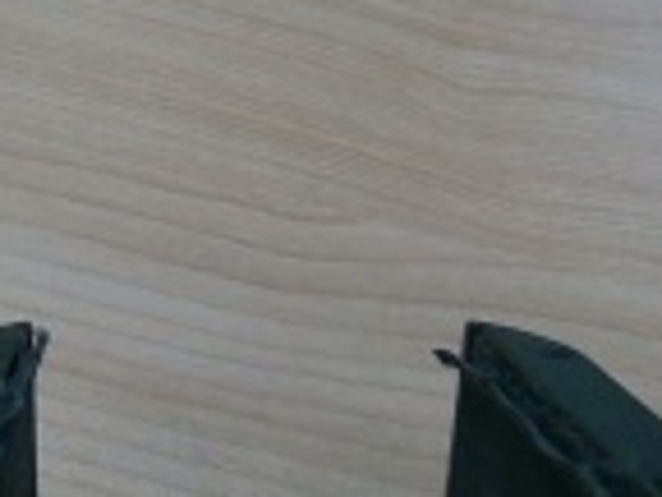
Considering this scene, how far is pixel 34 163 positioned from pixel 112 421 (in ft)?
0.21

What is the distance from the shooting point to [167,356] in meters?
0.18

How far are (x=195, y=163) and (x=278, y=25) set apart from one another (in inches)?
2.02

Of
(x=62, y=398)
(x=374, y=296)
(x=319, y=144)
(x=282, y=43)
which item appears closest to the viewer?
(x=62, y=398)

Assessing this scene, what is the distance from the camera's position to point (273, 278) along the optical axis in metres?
0.19

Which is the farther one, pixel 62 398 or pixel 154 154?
pixel 154 154

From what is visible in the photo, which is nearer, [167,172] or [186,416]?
[186,416]

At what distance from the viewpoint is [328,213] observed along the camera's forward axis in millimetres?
205

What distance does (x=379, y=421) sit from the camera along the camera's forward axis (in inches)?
6.84

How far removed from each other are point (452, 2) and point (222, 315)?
0.11 meters

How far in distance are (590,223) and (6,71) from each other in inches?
5.08

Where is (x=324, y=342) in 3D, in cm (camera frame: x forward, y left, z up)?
(18.3, 0.2, -1.7)

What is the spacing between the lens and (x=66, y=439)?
16.2 centimetres

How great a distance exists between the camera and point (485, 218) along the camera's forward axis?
0.21 meters

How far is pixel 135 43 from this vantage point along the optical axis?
233 mm

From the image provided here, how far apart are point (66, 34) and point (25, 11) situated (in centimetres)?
1.4

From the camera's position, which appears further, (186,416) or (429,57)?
(429,57)

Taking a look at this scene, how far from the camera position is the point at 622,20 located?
26.1cm

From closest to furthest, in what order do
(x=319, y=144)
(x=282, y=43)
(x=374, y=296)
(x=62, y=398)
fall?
1. (x=62, y=398)
2. (x=374, y=296)
3. (x=319, y=144)
4. (x=282, y=43)

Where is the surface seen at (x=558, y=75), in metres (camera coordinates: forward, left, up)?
(0.243, -0.050, 0.039)

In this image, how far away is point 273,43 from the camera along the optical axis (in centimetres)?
23.9

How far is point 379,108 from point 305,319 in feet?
0.20

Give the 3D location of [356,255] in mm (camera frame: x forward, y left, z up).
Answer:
(198, -4, -2)
